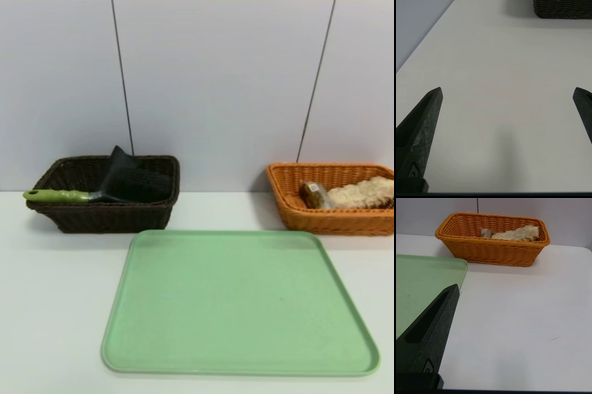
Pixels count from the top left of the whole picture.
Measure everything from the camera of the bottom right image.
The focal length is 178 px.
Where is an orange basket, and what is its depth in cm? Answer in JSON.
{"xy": [493, 249], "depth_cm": 45.1}
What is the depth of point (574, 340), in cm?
33.6
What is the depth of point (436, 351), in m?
0.09
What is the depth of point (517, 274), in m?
0.48
